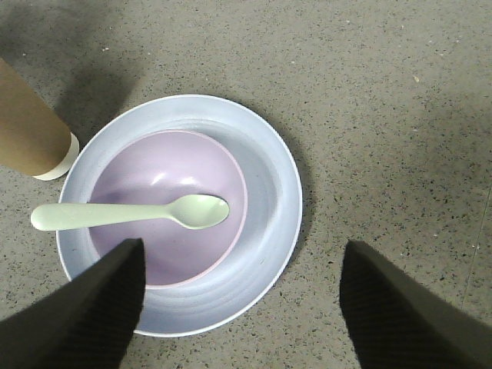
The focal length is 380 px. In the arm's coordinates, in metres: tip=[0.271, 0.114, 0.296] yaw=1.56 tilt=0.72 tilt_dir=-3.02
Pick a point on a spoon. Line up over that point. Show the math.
Spoon: at (197, 211)
Going straight down, the gripper lands at: (268, 291)
Error right in the picture ≈ -0.064 m
Error up in the picture ≈ 0.067 m
Picture right, in the arm's axes = (cos(yaw), sin(yaw)) = (cos(1.56), sin(1.56)) = (0.011, 1.000)
Picture up, in the arm's axes = (-sin(yaw), cos(yaw)) = (-1.000, 0.011)
Move = error right · picture right + error up · picture up = -0.064 · (0.011, 1.000) + 0.067 · (-1.000, 0.011) = (-0.068, -0.063) m
New position = tip + move = (0.271, 0.114) + (-0.068, -0.063) = (0.203, 0.051) m
Distance to move = √((-0.068)² + (-0.063)²) = 0.093 m
Already lined up (within 0.02 m)? 0.093 ≥ 0.02, so no
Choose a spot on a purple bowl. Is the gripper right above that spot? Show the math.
Purple bowl: at (167, 165)
Going straight down, the gripper lands at: (268, 291)
Error right in the picture ≈ -0.094 m
Error up in the picture ≈ 0.113 m
Picture right, in the arm's axes = (cos(yaw), sin(yaw)) = (cos(1.56), sin(1.56)) = (0.011, 1.000)
Picture up, in the arm's axes = (-sin(yaw), cos(yaw)) = (-1.000, 0.011)
Move = error right · picture right + error up · picture up = -0.094 · (0.011, 1.000) + 0.113 · (-1.000, 0.011) = (-0.114, -0.093) m
New position = tip + move = (0.271, 0.114) + (-0.114, -0.093) = (0.157, 0.021) m
Distance to move = √((-0.114)² + (-0.093)²) = 0.147 m
Lined up (within 0.02 m)? 0.147 ≥ 0.02, so no
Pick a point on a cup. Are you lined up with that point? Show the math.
Cup: at (38, 145)
Going straight down, the gripper lands at: (268, 291)
Error right in the picture ≈ -0.204 m
Error up in the picture ≈ 0.123 m
Picture right, in the arm's axes = (cos(yaw), sin(yaw)) = (cos(1.56), sin(1.56)) = (0.011, 1.000)
Picture up, in the arm's axes = (-sin(yaw), cos(yaw)) = (-1.000, 0.011)
Move = error right · picture right + error up · picture up = -0.204 · (0.011, 1.000) + 0.123 · (-1.000, 0.011) = (-0.125, -0.203) m
New position = tip + move = (0.271, 0.114) + (-0.125, -0.203) = (0.146, -0.089) m
Distance to move = √((-0.125)² + (-0.203)²) = 0.238 m
Lined up (within 0.02 m)? 0.238 ≥ 0.02, so no
